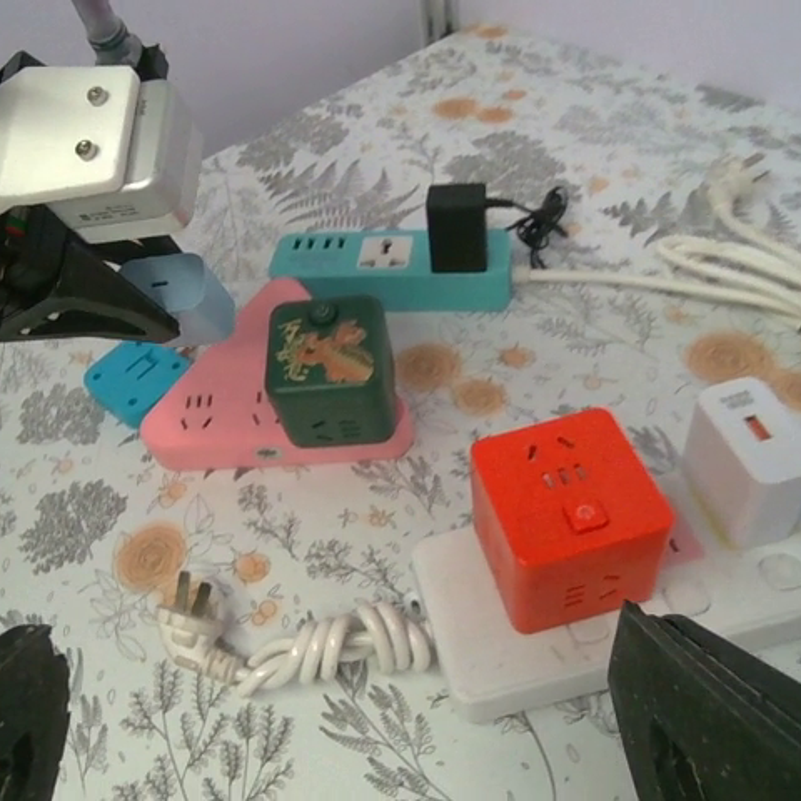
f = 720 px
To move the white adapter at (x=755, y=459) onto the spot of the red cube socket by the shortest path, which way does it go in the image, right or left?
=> Left.
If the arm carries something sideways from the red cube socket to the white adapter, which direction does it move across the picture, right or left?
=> Right.
